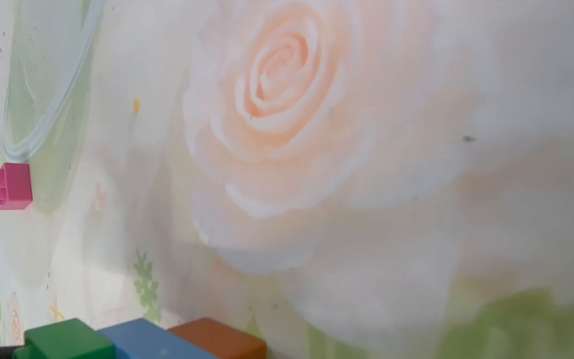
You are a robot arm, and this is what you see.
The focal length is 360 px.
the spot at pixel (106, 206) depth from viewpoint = 8 inches
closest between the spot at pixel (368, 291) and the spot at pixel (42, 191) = the spot at pixel (368, 291)
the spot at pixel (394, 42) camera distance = 4 inches
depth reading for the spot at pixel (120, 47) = 7 inches
